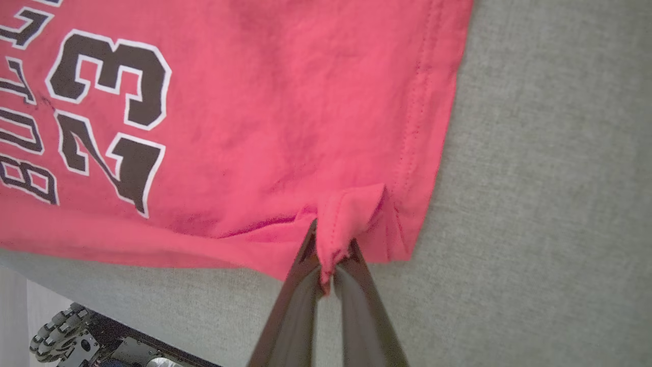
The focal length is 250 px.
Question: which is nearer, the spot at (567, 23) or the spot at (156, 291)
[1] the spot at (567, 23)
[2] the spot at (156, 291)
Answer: 1

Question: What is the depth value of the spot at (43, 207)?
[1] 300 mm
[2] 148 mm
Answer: 2

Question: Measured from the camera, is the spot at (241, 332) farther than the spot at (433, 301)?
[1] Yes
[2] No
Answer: 1

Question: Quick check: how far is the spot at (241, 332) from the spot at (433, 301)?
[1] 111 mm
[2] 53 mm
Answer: 1

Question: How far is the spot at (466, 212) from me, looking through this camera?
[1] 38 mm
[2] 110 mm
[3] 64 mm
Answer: 2

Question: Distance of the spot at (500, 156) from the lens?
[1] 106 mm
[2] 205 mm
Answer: 1

